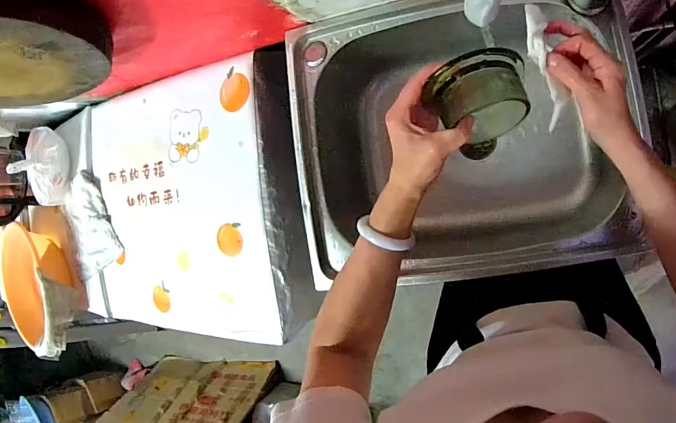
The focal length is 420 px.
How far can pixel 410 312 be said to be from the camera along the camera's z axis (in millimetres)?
1337

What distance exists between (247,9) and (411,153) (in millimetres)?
327

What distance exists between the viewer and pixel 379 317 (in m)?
0.43

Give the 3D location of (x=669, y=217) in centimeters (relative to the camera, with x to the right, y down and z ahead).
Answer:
(29.0, 1.4, 29.2)

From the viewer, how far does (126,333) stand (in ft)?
6.16

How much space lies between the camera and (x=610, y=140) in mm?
310

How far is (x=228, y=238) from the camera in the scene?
0.71 m

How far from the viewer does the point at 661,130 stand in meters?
0.98

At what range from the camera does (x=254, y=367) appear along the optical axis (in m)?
1.57

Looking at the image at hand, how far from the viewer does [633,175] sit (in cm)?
30.8

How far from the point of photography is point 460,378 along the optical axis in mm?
318

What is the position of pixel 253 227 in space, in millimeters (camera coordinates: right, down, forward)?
(-139, 27, 685)

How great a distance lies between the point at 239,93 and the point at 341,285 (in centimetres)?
39.3

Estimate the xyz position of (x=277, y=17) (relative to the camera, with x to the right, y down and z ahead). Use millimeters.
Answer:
(-98, -277, 569)
